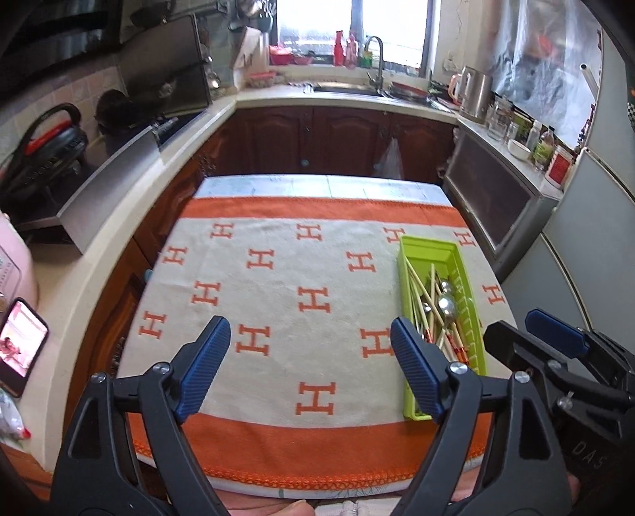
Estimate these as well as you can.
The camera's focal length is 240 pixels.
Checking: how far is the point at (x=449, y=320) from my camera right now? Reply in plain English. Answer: 30.8 centimeters from the camera.
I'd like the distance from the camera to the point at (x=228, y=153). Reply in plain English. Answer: About 93.9 centimeters from the camera.
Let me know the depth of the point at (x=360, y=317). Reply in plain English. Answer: That's 34.9 centimeters.
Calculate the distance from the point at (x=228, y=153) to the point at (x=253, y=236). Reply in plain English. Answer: ~65.9 centimeters
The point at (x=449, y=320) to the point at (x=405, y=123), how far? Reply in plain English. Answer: Around 100.8 centimeters.
